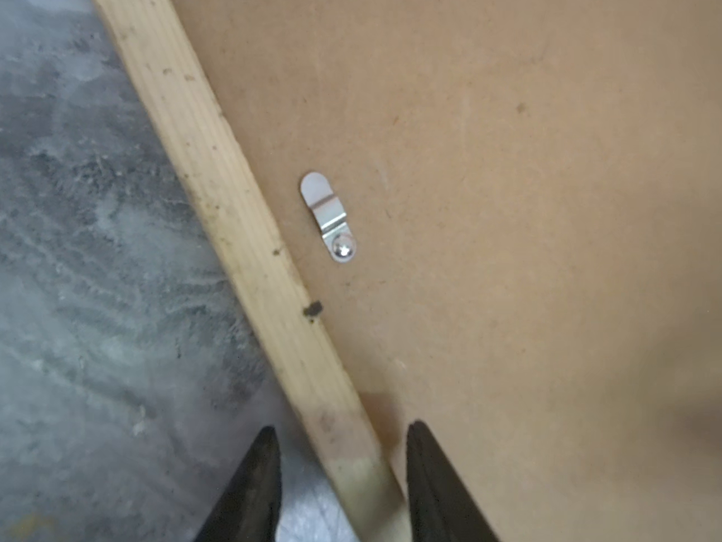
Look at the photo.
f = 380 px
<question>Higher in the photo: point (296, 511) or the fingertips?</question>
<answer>The fingertips.</answer>
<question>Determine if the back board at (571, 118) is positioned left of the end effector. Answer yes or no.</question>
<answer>No.</answer>
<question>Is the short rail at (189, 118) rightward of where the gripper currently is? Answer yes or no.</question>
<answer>No.</answer>
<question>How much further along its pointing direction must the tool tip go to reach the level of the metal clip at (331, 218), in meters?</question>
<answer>0.028 m.</answer>
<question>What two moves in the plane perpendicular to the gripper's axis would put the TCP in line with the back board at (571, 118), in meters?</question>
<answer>Right by 0.080 m, up by 0.062 m.</answer>
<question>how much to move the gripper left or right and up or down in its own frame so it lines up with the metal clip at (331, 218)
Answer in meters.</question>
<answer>Left by 0.002 m, up by 0.046 m.</answer>
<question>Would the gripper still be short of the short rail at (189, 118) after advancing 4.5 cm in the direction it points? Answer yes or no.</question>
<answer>No.</answer>
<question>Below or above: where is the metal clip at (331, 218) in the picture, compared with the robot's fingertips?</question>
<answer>Above.</answer>
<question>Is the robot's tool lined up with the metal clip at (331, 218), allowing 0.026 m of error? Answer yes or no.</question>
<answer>No.</answer>
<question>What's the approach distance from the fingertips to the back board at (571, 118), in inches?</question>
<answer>2.7 in.</answer>
